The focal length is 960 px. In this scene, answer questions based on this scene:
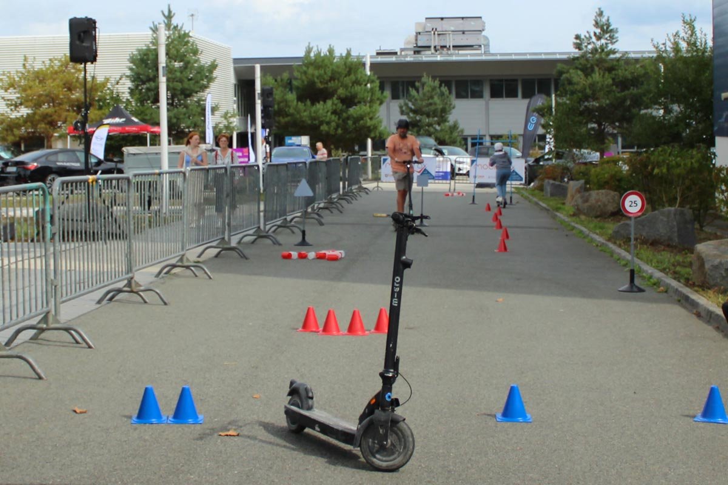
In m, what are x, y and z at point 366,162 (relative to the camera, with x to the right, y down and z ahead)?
(0.12, -3.47, 41.31)

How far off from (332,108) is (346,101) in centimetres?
151

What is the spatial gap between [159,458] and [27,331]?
165 inches

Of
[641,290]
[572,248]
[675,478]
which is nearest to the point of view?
[675,478]

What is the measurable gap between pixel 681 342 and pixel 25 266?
5.62 metres

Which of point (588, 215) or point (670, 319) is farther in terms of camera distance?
point (588, 215)

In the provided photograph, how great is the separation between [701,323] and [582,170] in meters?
17.9

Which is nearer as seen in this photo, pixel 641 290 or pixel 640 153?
pixel 641 290

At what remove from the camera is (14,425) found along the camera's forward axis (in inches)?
228

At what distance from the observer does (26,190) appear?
7898 mm

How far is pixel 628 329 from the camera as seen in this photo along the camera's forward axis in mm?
9062

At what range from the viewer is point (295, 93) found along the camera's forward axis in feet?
170

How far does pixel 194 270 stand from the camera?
1265 cm

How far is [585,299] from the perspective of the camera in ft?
35.8

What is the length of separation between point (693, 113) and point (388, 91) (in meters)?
54.9

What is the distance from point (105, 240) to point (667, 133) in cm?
1767

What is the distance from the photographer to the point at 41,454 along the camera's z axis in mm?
5246

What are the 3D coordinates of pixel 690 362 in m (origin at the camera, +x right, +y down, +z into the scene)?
(2.60, 0.96, 7.64)

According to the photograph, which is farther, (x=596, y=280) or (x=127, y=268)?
(x=596, y=280)

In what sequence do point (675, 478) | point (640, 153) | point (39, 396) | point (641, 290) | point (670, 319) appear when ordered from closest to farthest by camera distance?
point (675, 478)
point (39, 396)
point (670, 319)
point (641, 290)
point (640, 153)

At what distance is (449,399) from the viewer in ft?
21.2

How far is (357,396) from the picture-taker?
6.50 metres

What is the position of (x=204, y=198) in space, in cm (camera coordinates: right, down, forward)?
(-226, -62, 1352)
